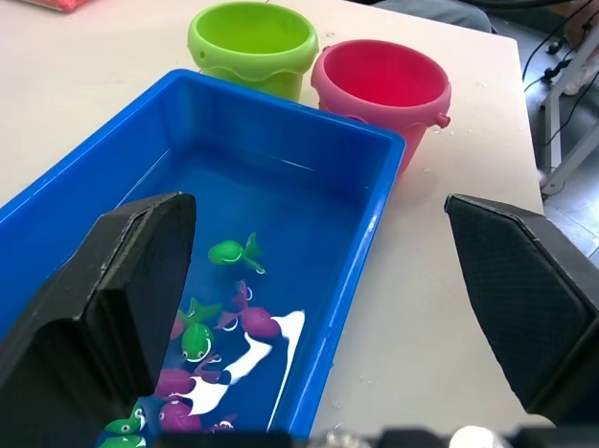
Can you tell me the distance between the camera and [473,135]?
43.2 cm

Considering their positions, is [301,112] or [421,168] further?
[421,168]

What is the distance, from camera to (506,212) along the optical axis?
7.7 cm

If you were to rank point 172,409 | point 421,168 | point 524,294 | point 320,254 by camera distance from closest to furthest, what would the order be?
point 524,294
point 172,409
point 320,254
point 421,168

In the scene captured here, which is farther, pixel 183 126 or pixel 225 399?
pixel 183 126

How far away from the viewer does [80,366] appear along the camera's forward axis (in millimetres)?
60

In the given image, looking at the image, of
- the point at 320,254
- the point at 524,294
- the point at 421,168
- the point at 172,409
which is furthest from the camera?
the point at 421,168

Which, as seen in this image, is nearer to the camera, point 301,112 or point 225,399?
point 225,399

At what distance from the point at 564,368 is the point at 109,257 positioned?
3.07 inches

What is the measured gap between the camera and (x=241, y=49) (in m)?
0.38

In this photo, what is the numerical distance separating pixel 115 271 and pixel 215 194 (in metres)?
0.26

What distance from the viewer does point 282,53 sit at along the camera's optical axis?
1.027ft

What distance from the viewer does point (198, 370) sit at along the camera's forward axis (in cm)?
22.0

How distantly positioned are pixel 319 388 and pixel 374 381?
0.08 m

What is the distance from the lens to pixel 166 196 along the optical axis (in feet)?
0.27

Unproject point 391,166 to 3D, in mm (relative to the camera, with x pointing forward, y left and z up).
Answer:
(260, -63, 40)

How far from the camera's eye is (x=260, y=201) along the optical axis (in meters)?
0.32

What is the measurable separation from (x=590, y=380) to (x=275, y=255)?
8.96 inches

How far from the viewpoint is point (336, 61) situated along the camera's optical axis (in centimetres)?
33.6

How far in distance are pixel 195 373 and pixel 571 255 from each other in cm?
20.5

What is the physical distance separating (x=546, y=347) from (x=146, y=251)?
7.2 cm

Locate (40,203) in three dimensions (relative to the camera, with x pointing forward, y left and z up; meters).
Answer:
(0.219, 0.151, 0.012)

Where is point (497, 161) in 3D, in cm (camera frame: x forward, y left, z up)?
(40.5, -21.5, 6.8)
